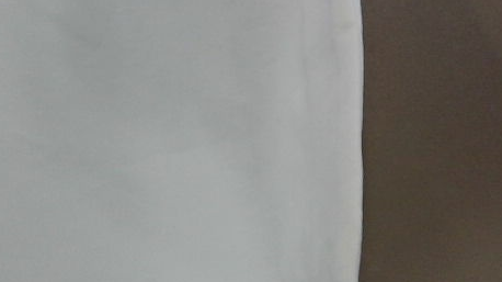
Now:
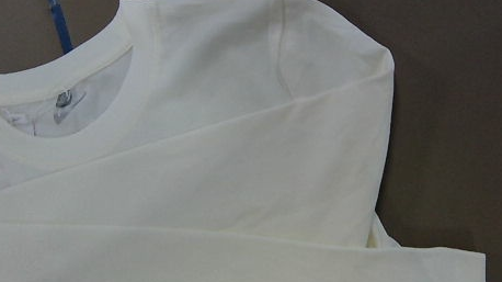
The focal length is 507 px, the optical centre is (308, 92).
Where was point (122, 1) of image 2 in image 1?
out of view
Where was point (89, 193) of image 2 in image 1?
out of view
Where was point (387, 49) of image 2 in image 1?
out of view
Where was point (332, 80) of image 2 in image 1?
out of view
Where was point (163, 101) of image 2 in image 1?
out of view
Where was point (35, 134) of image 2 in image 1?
out of view
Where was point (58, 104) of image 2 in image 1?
out of view
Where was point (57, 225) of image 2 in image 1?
out of view
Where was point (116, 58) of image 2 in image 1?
out of view
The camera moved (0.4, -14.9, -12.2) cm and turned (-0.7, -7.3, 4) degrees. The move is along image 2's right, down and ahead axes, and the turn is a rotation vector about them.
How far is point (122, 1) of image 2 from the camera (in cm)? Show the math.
Match in image 1: out of view, so can't triangulate
Depth by eye ≈ 39.3 cm
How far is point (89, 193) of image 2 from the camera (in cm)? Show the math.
Match in image 1: out of view, so can't triangulate
Depth by eye ≈ 40.4 cm
